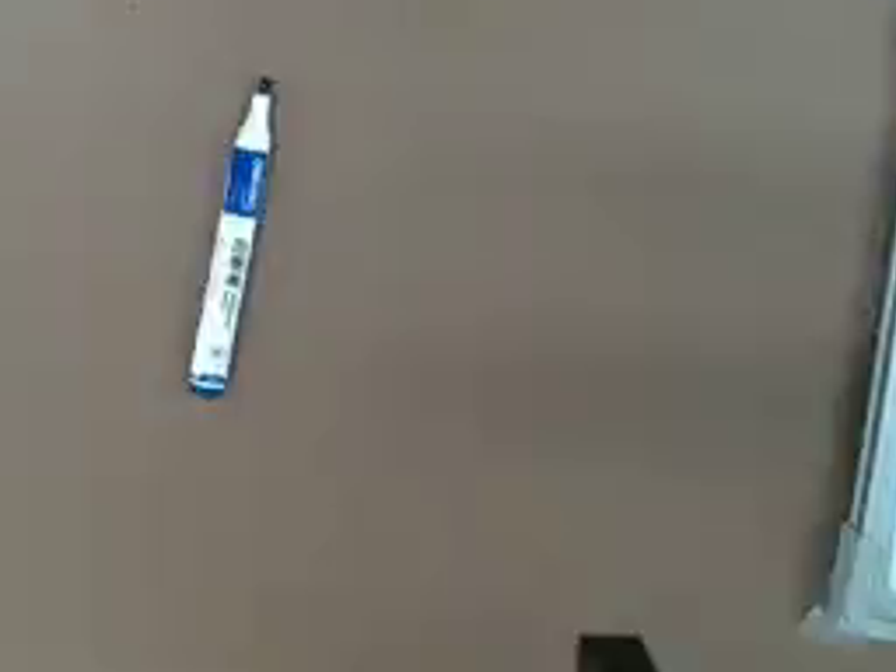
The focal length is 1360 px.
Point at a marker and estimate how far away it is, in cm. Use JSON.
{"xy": [257, 141], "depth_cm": 56.6}
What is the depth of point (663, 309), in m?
0.578
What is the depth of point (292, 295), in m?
0.583
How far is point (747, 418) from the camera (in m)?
0.583
